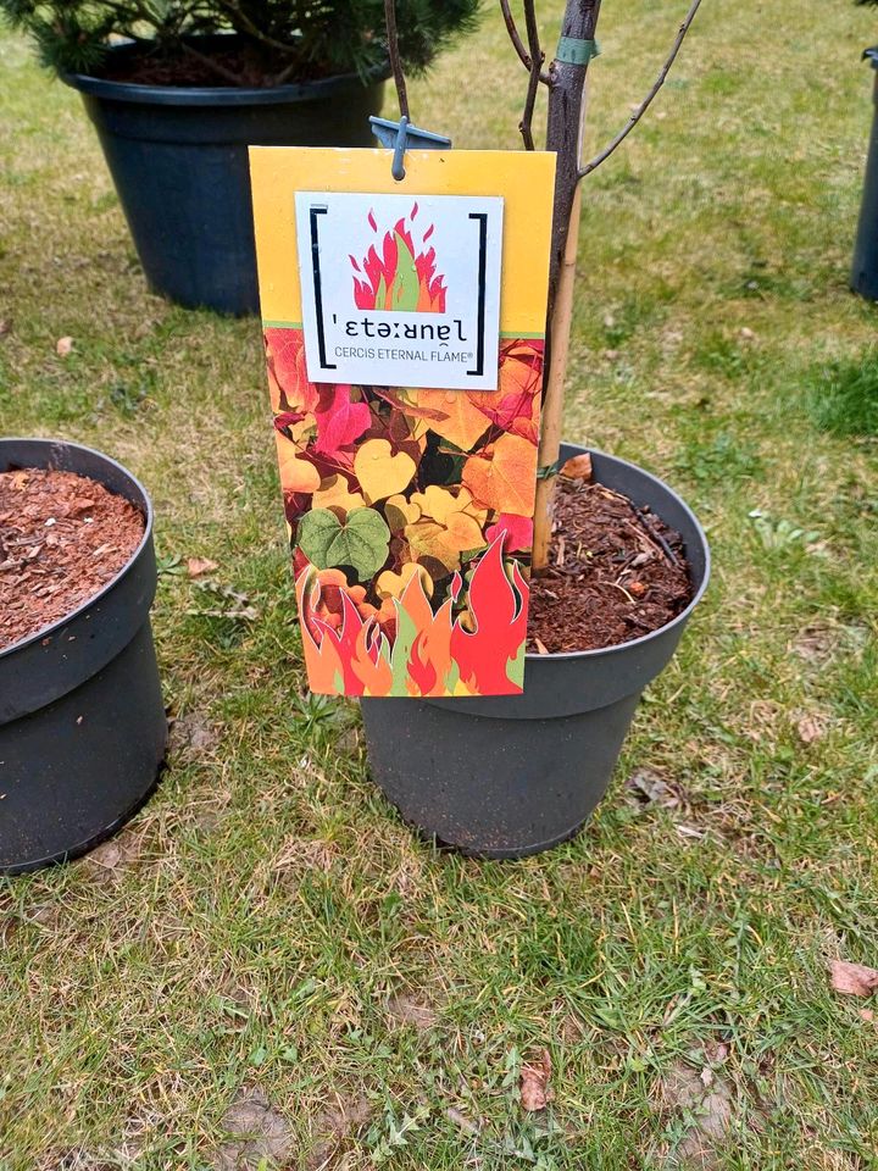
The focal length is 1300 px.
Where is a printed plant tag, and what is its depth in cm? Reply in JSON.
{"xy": [406, 405], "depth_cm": 69.6}
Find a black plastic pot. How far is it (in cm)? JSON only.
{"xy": [537, 730], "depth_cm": 83.0}
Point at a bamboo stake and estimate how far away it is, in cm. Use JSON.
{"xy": [554, 392], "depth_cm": 79.4}
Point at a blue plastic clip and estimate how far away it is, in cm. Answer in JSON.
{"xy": [405, 140], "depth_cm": 64.0}
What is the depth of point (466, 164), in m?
0.64
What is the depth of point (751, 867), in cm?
93.5
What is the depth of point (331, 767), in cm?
99.6
